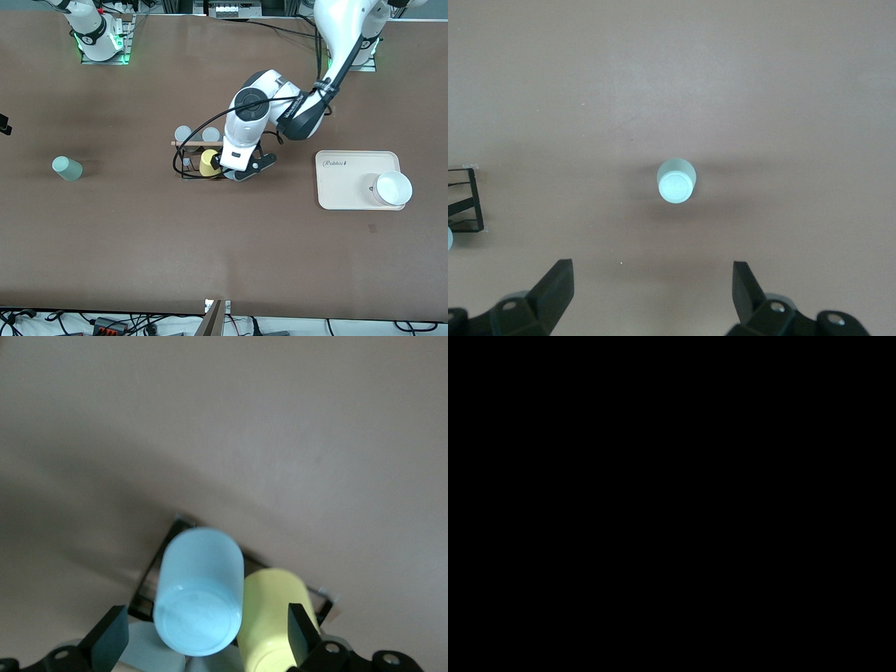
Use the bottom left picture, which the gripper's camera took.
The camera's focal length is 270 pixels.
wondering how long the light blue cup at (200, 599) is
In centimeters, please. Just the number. 10.1
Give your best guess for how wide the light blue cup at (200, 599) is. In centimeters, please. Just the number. 6.2
